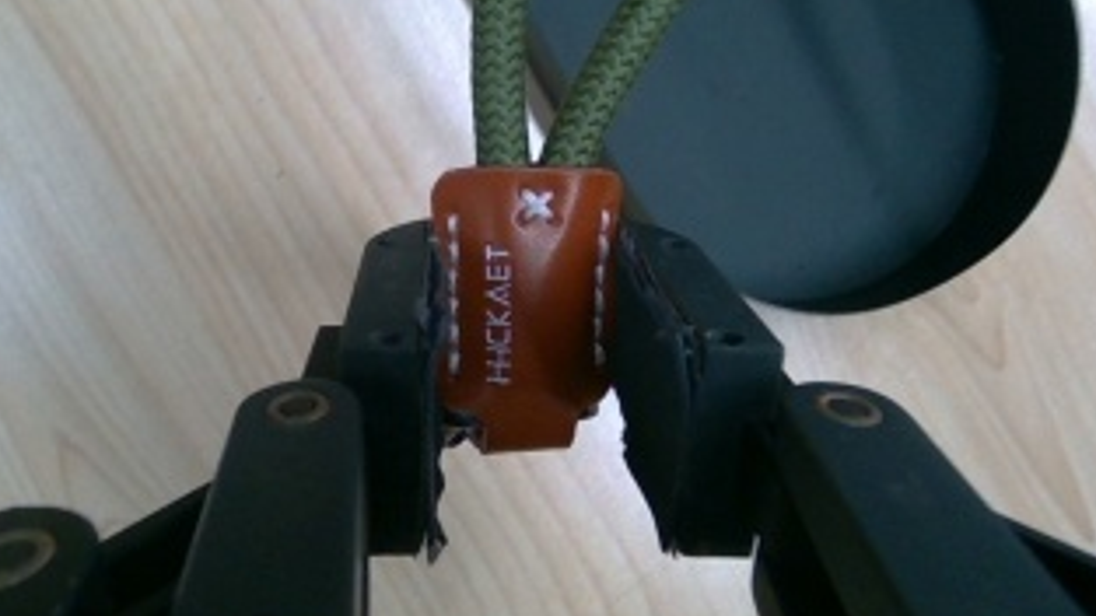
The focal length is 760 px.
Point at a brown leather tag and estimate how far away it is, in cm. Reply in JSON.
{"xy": [519, 218], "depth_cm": 9.2}
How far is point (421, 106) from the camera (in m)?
0.244
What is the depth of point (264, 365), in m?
0.240
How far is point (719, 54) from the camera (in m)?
0.252
